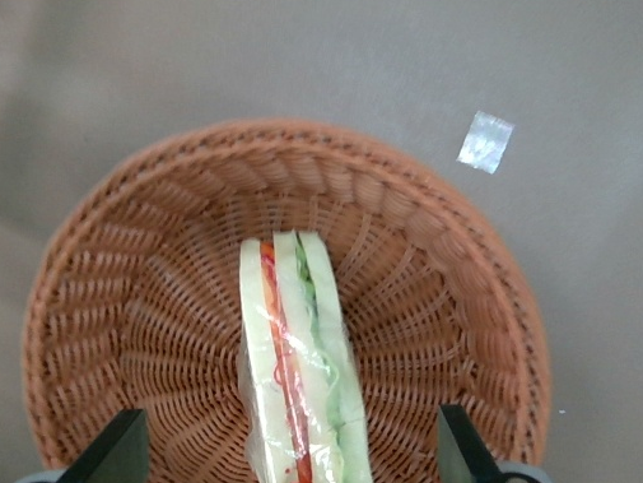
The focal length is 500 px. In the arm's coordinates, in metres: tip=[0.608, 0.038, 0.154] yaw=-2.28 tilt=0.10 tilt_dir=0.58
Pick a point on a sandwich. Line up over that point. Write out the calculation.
Sandwich: at (297, 377)
Going straight down, the gripper lands at: (318, 308)
Offset right in the picture ~ -0.008 m
Offset up in the picture ~ -0.026 m
Picture right, in the arm's axes = (cos(yaw), sin(yaw)) = (cos(-2.28), sin(-2.28)) = (-0.651, -0.759)
Picture up, in the arm's axes = (-sin(yaw), cos(yaw)) = (0.759, -0.651)
Move = offset right * picture right + offset up * picture up = -0.008 * (-0.651, -0.759) + (-0.026) * (0.759, -0.651) = (-0.015, 0.023) m
New position = tip + move = (0.608, 0.038) + (-0.015, 0.023) = (0.593, 0.061) m
Distance to move = sqrt((-0.015)**2 + 0.023**2) = 0.027 m
Lined up already (within 0.02 m)? 0.027 >= 0.02, so no
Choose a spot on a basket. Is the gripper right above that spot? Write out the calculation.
Basket: at (145, 302)
Going straight down, the gripper lands at: (318, 308)
Offset right in the picture ~ -0.117 m
Offset up in the picture ~ -0.012 m
Picture right, in the arm's axes = (cos(yaw), sin(yaw)) = (cos(-2.28), sin(-2.28)) = (-0.651, -0.759)
Picture up, in the arm's axes = (-sin(yaw), cos(yaw)) = (0.759, -0.651)
Move = offset right * picture right + offset up * picture up = -0.117 * (-0.651, -0.759) + (-0.012) * (0.759, -0.651) = (0.067, 0.097) m
New position = tip + move = (0.608, 0.038) + (0.067, 0.097) = (0.675, 0.135) m
Distance to move = sqrt(0.067**2 + 0.097**2) = 0.118 m
Lined up (within 0.02 m)? 0.118 >= 0.02, so no
